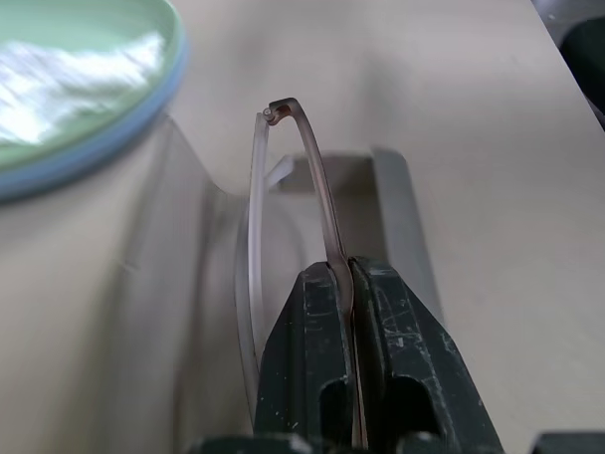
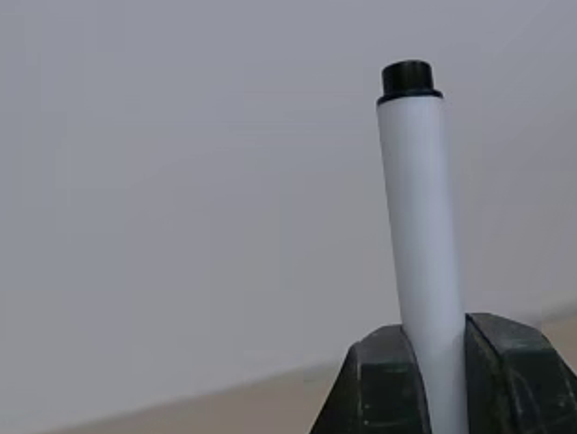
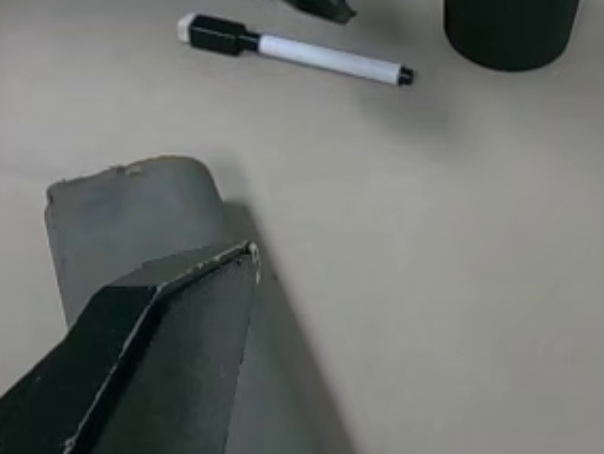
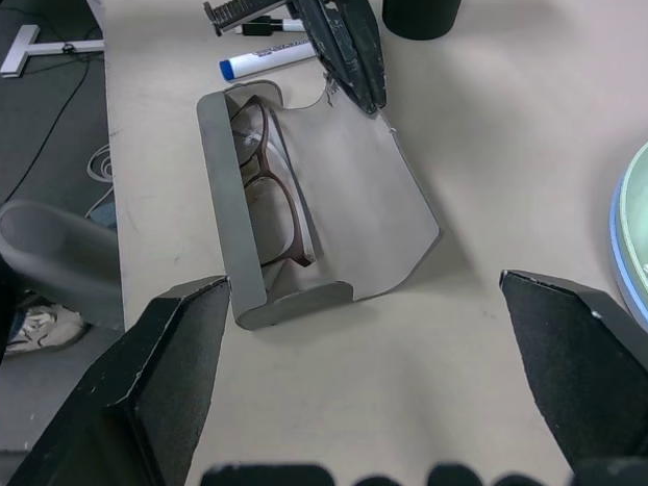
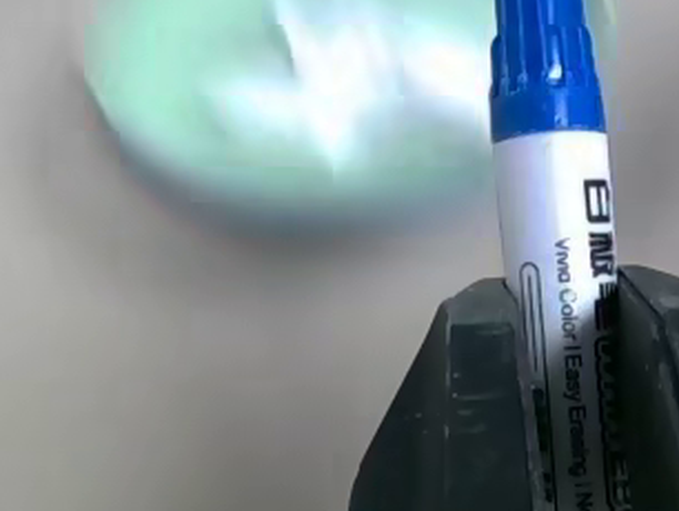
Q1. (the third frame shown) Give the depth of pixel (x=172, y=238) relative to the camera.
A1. Approximately 10.4 in

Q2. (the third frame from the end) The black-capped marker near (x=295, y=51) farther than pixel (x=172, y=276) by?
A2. Approximately 10.3 in

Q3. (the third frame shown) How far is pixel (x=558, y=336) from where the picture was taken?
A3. Approximately 10.1 in

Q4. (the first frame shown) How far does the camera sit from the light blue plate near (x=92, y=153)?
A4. Approximately 7.0 in

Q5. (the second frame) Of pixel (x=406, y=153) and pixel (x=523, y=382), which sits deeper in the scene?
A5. Pixel (x=406, y=153)

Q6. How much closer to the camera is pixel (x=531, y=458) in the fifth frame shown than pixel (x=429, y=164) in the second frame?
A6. 1.0 in

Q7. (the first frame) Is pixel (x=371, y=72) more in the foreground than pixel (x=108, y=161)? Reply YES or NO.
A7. NO

